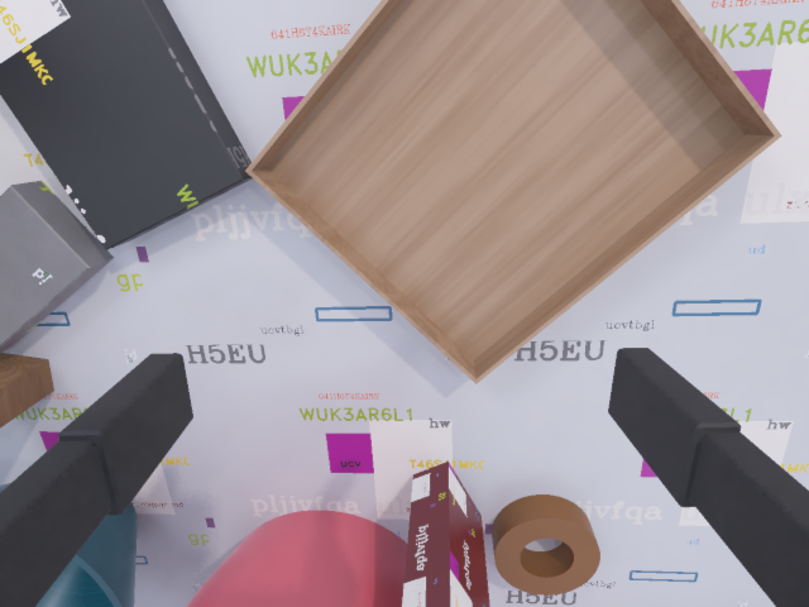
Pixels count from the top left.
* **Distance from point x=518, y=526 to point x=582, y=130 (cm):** 22.0
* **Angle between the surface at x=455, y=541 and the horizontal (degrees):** 90
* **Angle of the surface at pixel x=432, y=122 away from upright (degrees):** 90
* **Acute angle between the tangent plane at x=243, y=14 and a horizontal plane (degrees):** 0
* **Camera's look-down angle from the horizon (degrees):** 68
